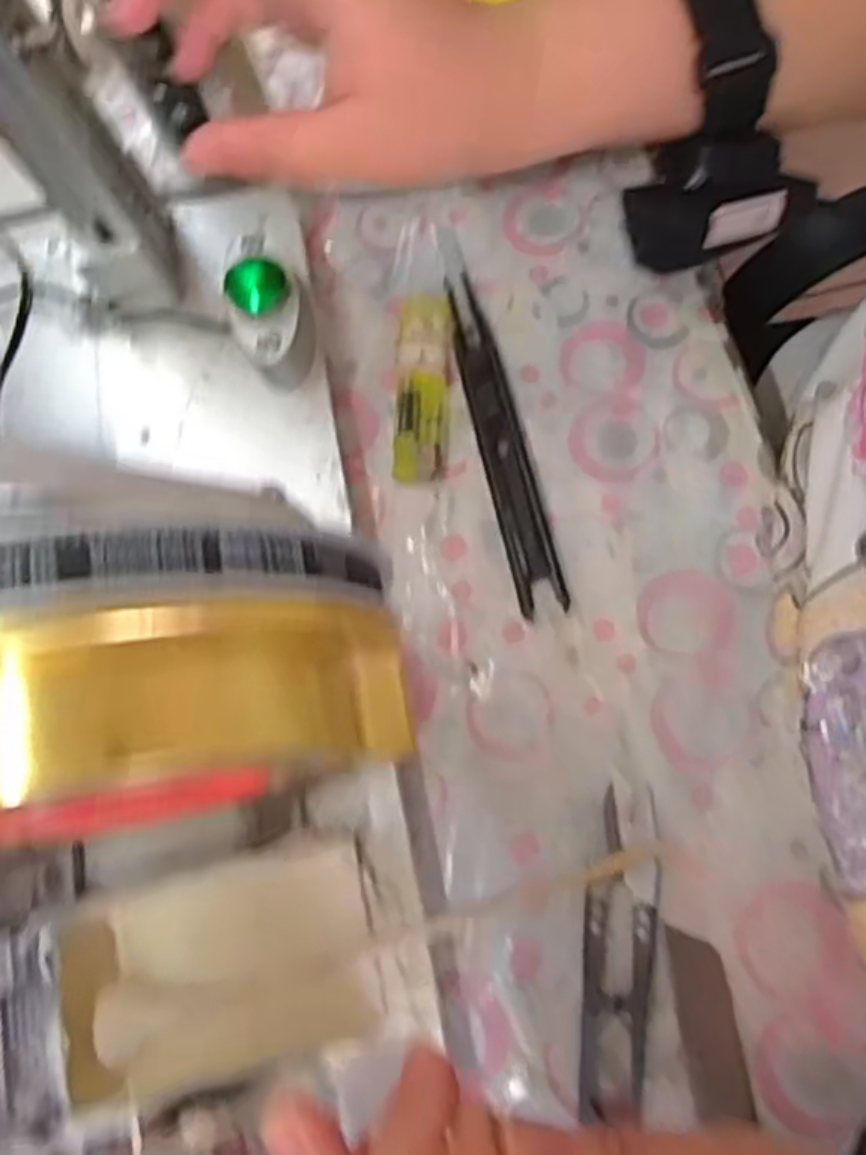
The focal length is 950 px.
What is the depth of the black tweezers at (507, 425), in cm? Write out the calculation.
Edges: (465, 270), (557, 604)
Physical size parallel to the image plane ≈ 13.5 cm
Size in pixels = √((557 - 465)² + (604 - 270)²) = 346 px
Depth = focal length × physical size / size in pixels = 950 × 13.5 / 346 = 37.1 cm
